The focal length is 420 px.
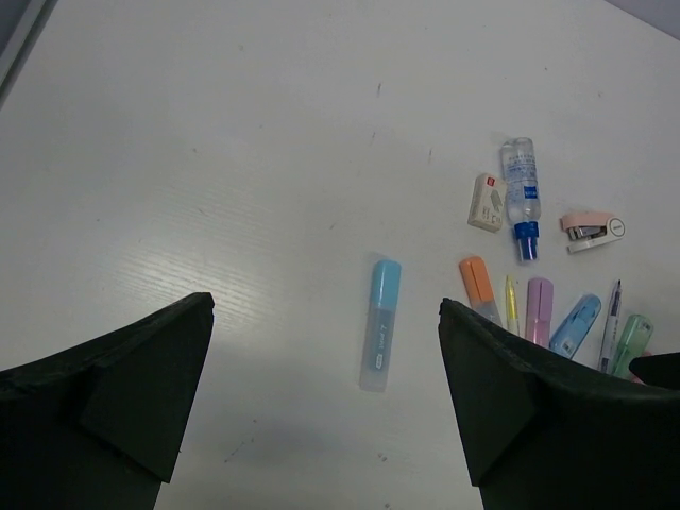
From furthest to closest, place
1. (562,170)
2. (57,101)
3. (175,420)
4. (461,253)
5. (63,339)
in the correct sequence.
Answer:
(562,170) > (461,253) > (57,101) > (63,339) > (175,420)

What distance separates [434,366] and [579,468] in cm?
34.3

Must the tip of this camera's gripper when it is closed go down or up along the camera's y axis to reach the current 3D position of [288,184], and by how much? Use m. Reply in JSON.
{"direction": "up", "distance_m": 0.085}

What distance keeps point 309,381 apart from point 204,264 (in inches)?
5.35

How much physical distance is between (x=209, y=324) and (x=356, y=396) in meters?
0.250

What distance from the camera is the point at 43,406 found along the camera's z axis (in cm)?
6.6

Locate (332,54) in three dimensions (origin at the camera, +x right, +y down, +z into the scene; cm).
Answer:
(-0.8, -20.8, 42.2)

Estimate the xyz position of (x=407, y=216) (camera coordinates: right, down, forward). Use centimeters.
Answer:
(6.7, -4.2, 41.4)

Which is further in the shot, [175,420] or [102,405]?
[175,420]

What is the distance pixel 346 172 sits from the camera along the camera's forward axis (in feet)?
1.327

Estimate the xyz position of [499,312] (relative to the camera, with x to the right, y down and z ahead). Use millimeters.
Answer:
(163, 55, 423)

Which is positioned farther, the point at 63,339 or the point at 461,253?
the point at 461,253

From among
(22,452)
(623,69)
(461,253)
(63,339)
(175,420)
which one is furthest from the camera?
(623,69)

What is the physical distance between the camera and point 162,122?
0.365 m

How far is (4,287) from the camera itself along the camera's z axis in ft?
1.028

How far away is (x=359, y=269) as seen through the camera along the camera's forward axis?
39.1cm

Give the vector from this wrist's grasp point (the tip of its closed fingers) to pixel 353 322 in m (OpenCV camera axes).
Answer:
(0.018, 0.041, 0.232)

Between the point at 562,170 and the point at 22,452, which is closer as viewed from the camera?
the point at 22,452

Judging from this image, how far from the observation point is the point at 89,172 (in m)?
0.343

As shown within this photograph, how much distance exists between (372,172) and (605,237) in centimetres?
26.3

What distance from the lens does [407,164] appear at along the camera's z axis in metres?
0.423

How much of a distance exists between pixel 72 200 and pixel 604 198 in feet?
1.802

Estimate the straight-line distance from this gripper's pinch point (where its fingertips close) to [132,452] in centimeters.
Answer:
7.4

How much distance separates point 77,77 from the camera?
13.90 inches

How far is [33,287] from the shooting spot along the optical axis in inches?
12.53

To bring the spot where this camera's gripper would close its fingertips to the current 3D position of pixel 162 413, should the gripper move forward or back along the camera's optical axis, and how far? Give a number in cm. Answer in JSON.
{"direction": "back", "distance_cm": 4.0}
